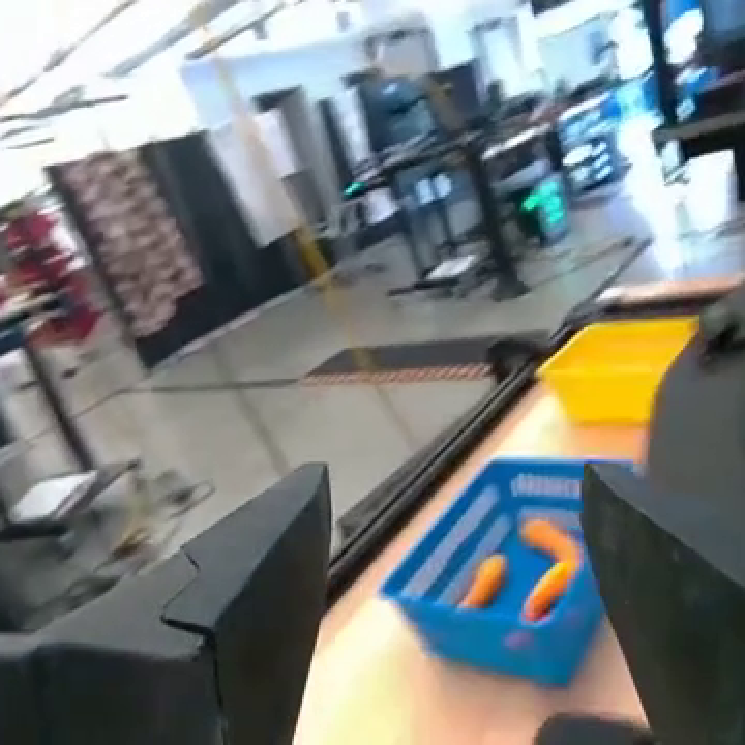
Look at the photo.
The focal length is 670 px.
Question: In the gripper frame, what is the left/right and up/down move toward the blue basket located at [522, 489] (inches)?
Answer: 2.8 in right, 7.2 in down

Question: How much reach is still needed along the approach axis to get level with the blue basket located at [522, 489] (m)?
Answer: approx. 0.329 m

